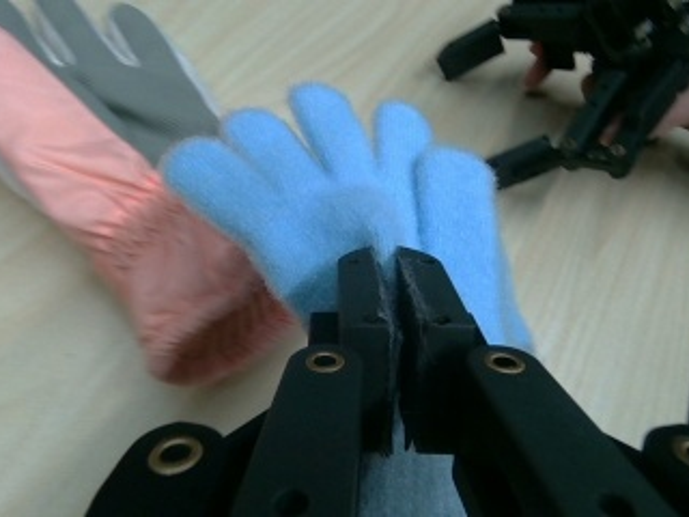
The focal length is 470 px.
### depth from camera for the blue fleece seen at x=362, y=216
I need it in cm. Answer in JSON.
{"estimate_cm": 12.2}

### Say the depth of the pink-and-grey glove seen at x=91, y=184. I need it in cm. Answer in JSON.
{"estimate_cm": 16.6}

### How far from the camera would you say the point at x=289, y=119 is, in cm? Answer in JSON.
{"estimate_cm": 26.1}

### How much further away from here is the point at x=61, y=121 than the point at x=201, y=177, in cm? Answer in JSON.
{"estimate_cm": 4.8}

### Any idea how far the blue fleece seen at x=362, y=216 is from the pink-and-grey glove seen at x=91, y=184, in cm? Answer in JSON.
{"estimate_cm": 10.6}

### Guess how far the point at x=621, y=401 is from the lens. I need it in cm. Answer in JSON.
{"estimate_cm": 21.9}

